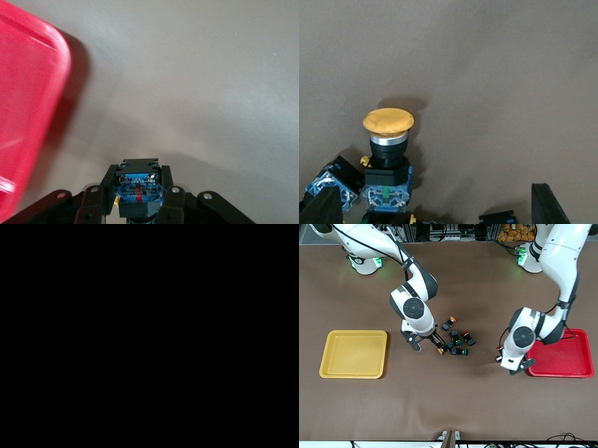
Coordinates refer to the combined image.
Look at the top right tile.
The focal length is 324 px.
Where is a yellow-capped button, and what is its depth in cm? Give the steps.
Location: (387, 122)
Edges: (364, 120), (413, 124)
Size in the image = √((413 − 364)² + (124 − 120)²) = 49 px
Physical size ≈ 3.7 cm
Depth = focal length × physical size / size in the image = 324 × 3.7 / 49 = 24.5 cm
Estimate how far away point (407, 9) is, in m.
0.251
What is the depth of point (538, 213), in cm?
13.4
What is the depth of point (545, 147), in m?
0.275
